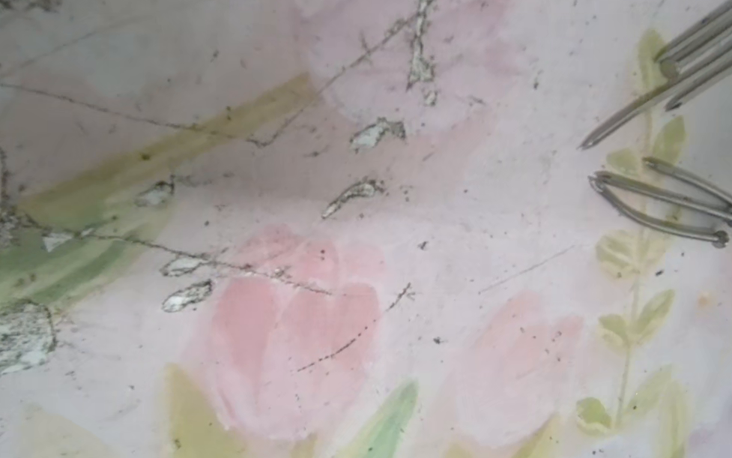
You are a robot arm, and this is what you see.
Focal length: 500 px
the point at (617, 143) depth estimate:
18 cm
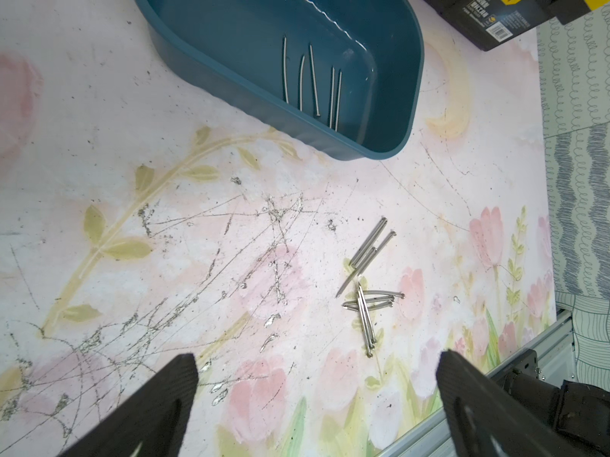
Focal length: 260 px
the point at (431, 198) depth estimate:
36 cm
